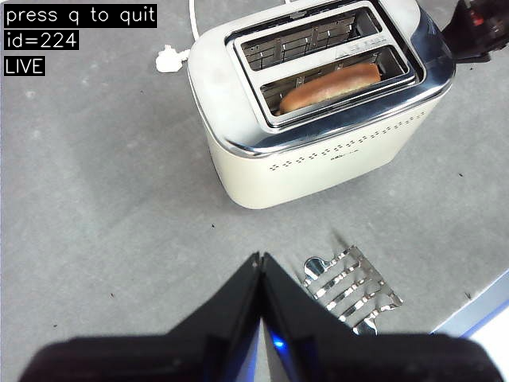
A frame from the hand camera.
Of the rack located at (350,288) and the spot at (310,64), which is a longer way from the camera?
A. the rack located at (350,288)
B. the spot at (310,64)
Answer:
A
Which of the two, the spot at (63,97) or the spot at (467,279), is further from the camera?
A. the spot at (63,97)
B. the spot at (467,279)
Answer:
A
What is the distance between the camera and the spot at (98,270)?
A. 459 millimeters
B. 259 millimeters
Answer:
A
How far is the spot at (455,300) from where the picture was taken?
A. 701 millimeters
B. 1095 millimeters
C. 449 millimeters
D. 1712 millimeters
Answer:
C
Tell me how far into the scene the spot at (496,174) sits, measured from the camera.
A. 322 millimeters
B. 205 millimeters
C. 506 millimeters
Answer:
C
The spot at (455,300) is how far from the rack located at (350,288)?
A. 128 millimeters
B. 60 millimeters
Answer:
A
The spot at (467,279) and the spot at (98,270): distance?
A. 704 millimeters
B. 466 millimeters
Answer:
B
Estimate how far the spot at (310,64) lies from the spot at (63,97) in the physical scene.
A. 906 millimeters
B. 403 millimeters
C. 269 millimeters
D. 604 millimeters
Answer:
B
